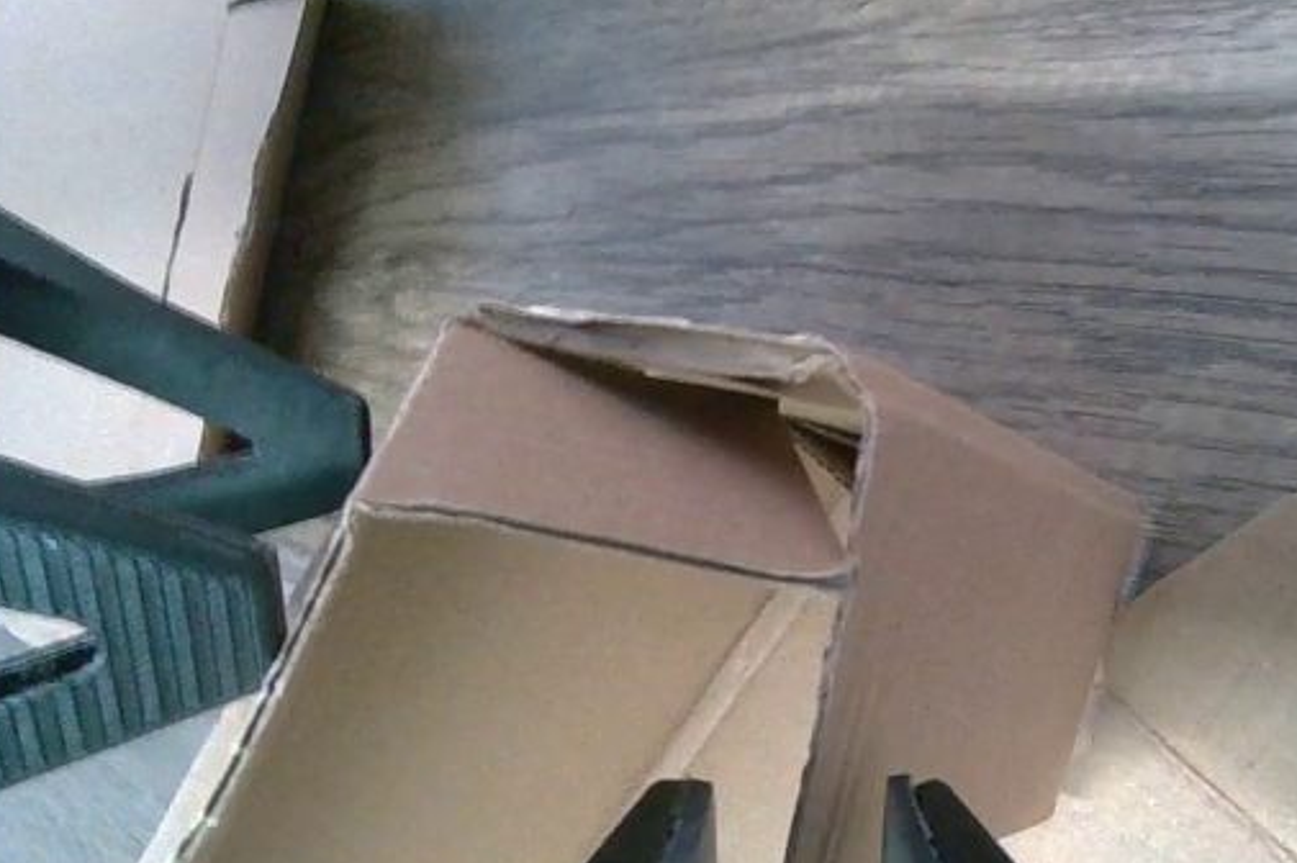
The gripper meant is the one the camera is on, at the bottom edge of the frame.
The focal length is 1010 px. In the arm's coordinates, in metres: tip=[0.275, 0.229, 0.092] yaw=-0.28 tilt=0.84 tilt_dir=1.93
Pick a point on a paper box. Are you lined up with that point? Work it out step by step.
Paper box: at (594, 502)
Going straight down, the gripper lands at: (806, 837)
Error right in the image ≈ -0.009 m
Error up in the image ≈ 0.031 m
Image right, in the arm's axes = (cos(yaw), sin(yaw)) = (cos(-0.28), sin(-0.28)) = (0.961, -0.276)
Image up, in the arm's axes = (-sin(yaw), cos(yaw)) = (0.276, 0.961)
Move = error right * image right + error up * image up = -0.009 * (0.961, -0.276) + 0.031 * (0.276, 0.961) = (0.000, 0.032) m
Target = tip + move = (0.275, 0.229) + (0.000, 0.032) = (0.275, 0.261) m
Distance to move = sqrt(0.000^2 + 0.032^2) = 0.032 m
Lined up (within 0.02 m)? 0.032 >= 0.02, so no
